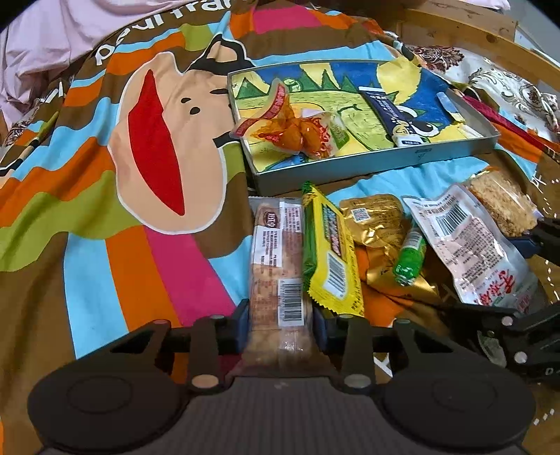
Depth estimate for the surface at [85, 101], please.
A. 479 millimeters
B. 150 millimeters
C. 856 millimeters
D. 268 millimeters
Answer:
D
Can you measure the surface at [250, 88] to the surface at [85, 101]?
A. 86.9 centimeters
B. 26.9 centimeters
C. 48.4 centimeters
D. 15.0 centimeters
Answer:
B
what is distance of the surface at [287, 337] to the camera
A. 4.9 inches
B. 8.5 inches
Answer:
A
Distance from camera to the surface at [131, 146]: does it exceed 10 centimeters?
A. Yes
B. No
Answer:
A
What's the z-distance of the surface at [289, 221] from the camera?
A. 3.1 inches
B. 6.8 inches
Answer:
B
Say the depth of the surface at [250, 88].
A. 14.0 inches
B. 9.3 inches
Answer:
A
